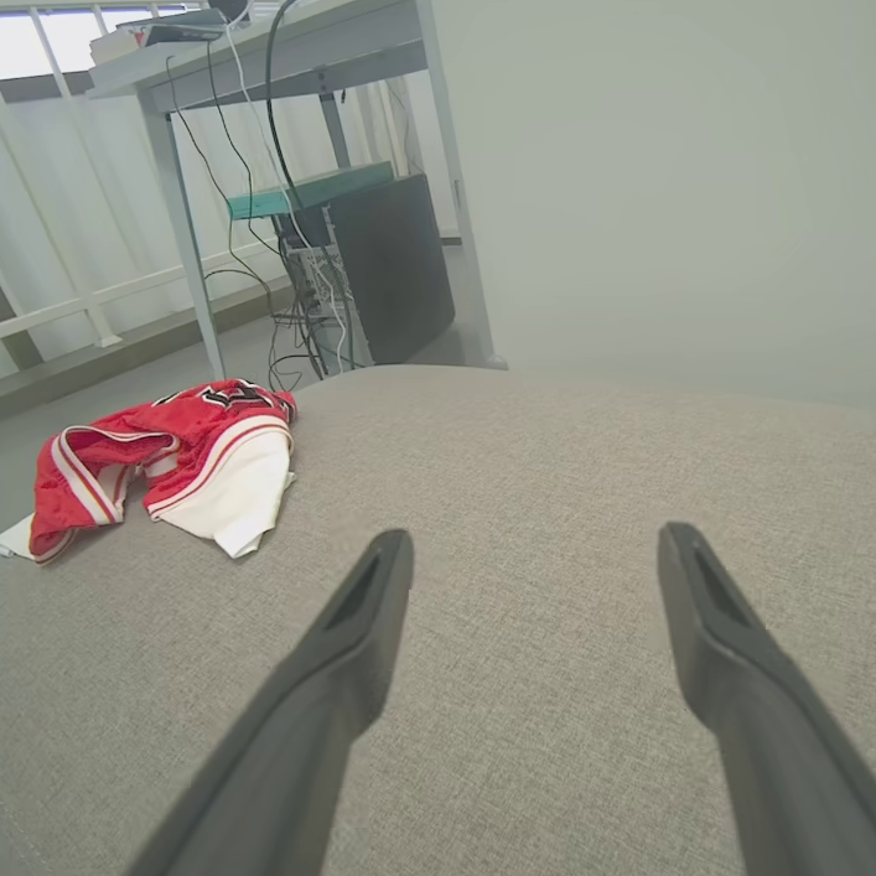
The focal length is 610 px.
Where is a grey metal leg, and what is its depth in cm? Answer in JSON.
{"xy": [161, 129], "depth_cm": 130.0}
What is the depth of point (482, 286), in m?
0.957
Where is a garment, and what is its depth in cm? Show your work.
Pixel: (206, 439)
Edges: (36, 474), (288, 466)
Apparent size = √((288 - 36)² + (474 - 466)²) = 252 px
Physical size ≈ 17.9 cm
Distance = focal length × physical size / apparent size = 610 × 17.9 / 252 = 43.3 cm
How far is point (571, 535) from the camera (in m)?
0.338
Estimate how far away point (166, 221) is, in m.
2.177
